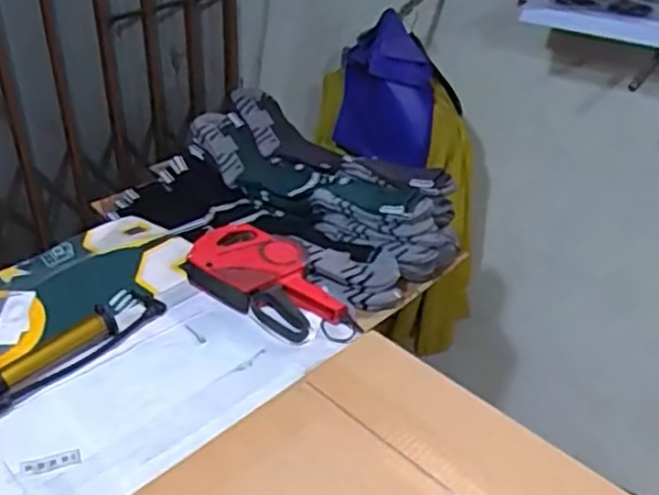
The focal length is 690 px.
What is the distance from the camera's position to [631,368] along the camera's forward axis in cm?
180.2

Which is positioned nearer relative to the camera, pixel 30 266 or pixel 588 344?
pixel 30 266

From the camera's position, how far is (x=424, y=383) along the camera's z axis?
2.598 ft

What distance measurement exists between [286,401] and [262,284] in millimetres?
190

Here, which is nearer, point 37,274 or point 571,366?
point 37,274

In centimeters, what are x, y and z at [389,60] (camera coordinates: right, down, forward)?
(12.9, -40.5, 150.2)

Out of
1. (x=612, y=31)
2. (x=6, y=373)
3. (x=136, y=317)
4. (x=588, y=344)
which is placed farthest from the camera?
(x=588, y=344)

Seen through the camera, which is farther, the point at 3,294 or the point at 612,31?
the point at 612,31

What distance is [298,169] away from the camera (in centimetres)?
134.4

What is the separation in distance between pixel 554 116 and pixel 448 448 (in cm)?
114.1

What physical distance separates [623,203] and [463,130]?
1.560 ft

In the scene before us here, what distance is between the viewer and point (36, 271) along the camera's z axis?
1.066 metres

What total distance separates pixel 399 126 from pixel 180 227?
630mm

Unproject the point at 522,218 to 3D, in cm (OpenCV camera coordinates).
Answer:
(49.5, -7.4, 181.3)

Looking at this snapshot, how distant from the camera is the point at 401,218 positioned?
1.133 metres

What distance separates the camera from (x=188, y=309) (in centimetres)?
90.9

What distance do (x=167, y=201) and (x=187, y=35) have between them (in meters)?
1.204

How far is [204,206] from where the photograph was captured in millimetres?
1294

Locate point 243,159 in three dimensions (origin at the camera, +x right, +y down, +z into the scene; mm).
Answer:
(-172, -175, 1359)

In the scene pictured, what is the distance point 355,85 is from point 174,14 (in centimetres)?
92.9

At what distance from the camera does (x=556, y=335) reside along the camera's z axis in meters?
1.869

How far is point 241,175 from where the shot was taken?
132.8 centimetres

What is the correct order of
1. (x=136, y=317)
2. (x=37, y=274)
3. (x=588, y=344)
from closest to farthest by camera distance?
(x=136, y=317) < (x=37, y=274) < (x=588, y=344)
